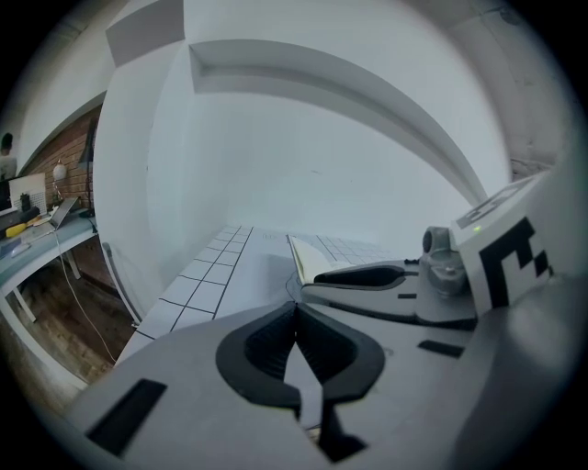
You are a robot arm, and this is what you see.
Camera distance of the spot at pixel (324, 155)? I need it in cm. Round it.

~54 centimetres

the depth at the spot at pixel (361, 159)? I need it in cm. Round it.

~57 centimetres

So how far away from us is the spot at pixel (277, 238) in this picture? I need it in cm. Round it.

~53 centimetres

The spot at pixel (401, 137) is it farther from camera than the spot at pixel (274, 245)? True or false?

true

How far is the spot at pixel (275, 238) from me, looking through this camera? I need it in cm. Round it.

~53 centimetres

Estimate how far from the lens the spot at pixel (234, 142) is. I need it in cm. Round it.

~47 centimetres

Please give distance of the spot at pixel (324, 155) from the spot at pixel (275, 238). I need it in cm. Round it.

~41 centimetres

